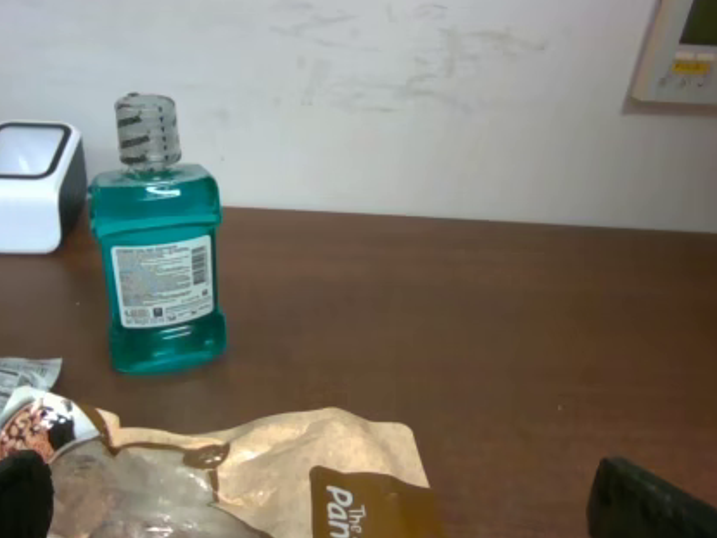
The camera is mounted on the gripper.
### Splitting the image down the middle, would the left piece hold less or more of the barcode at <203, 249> than the right piece?
more

### Would a gripper nudging the barcode straight to the image's closest side edge push it left or right?
left

### Suppose the image is mirrored top-to-bottom; is the barcode then positioned lower in it than the packet at <282, 502>?
yes

### Taking error as where the robot ended minus where it should be, in image x increasing rightward: if it should be at the blue bottle at <156, 211> but ended at the packet at <282, 502>, is the error negative or positive?
positive

### Which side edge, left or right, could the blue bottle at <156, 211> reach only after the longer sideways trip?
right

